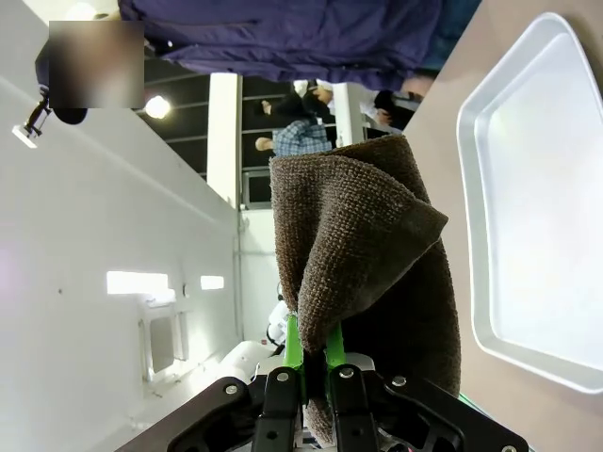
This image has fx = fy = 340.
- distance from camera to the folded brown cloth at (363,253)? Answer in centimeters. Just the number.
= 11.5
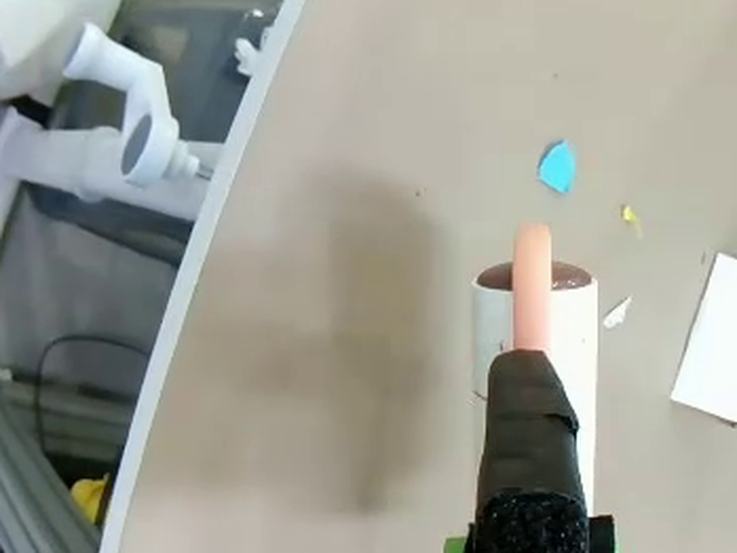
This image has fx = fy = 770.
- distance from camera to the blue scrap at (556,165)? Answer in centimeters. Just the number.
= 34.4
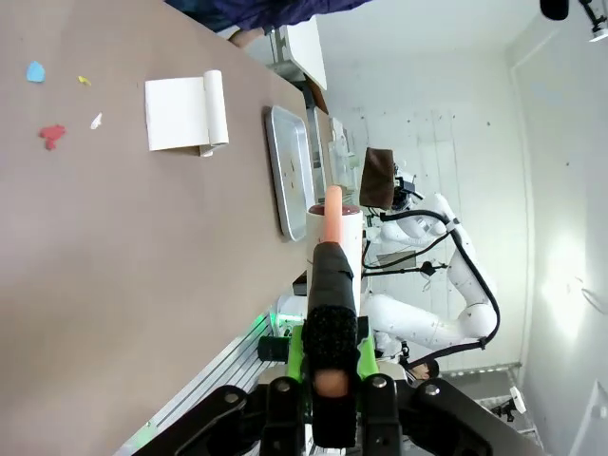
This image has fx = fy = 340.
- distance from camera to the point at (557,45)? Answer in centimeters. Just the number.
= 190.7
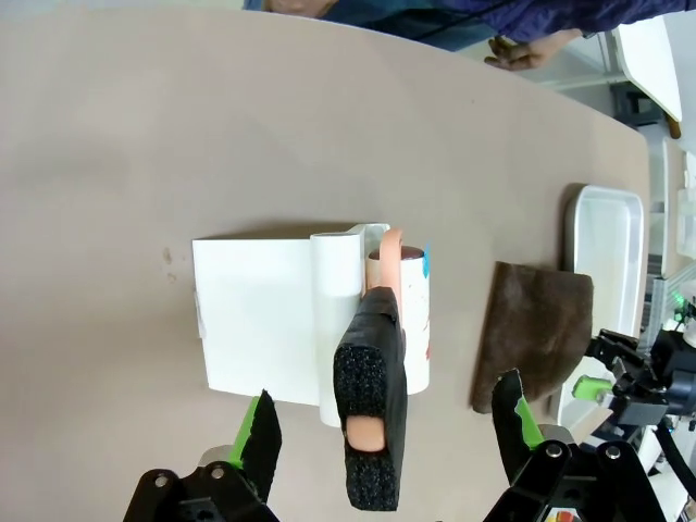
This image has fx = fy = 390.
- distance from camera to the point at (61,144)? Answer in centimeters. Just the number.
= 18.7
